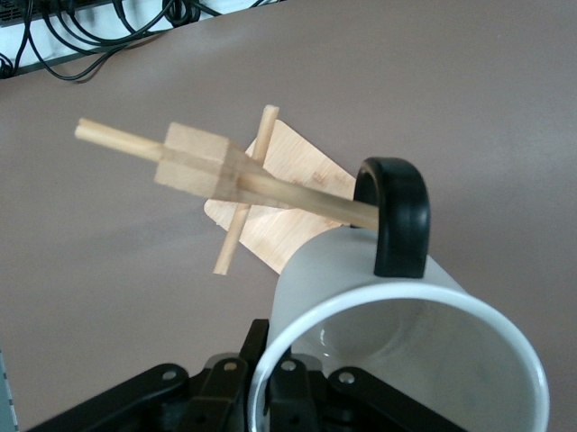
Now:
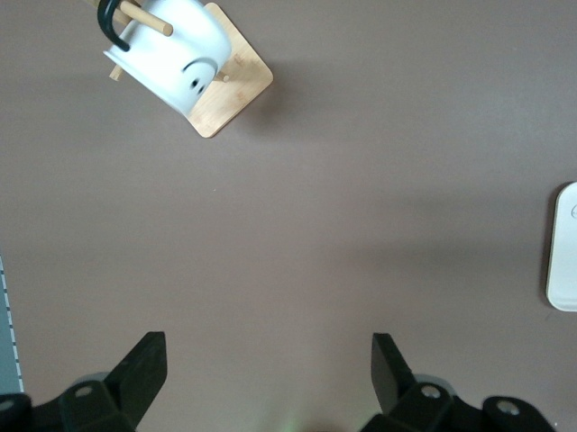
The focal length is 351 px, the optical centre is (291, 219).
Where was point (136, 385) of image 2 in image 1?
on the gripper
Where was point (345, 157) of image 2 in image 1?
[476, 270]
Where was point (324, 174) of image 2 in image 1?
hidden
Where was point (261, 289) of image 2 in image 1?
out of view
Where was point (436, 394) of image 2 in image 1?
on the gripper
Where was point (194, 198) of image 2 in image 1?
hidden
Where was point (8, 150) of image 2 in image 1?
[35, 338]
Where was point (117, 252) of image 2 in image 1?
out of view
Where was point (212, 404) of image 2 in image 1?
out of view
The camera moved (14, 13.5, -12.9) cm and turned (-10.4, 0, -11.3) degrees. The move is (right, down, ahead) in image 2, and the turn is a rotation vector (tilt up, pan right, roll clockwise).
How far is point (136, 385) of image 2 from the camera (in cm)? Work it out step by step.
Match in image 1: it moves with the camera, so can't triangulate
Depth by eye ≈ 12.3 cm
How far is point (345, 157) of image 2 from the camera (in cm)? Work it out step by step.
Match in image 1: (476, 270)
Lens distortion: small
Corrected for the turn = (476, 270) rotated by (10.4, 0, 11.3) degrees = (465, 241)
Disparity in x = 465 − 345 = 120 px
Pixels from centre = 465 − 291 = 174 px
Depth = (focal length × move right − pixels from centre × move ahead) ÷ disparity = (351 × 14 − 174 × (-12.9)) ÷ 120 = (4914 − (-2244.6)) ÷ 120 = 7158.6 ÷ 120 = 59.7 cm
